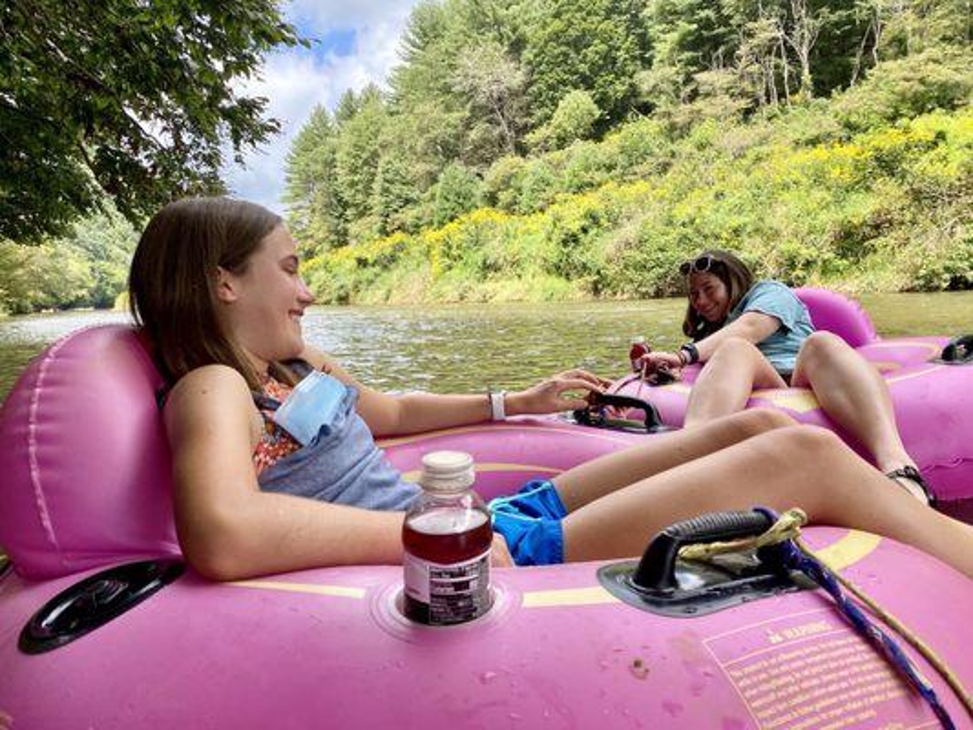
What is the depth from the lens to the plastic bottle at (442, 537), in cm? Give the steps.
Edge pixels: (447, 450), (447, 625)
Physical size across the view ≈ 21.1 cm
Apparent size = 625 - 450 = 175 px
Focal length ≈ 700 px
Distance from the camera = focal length * physical size / apparent size = 700 * 21.1 / 175 = 84.4 cm
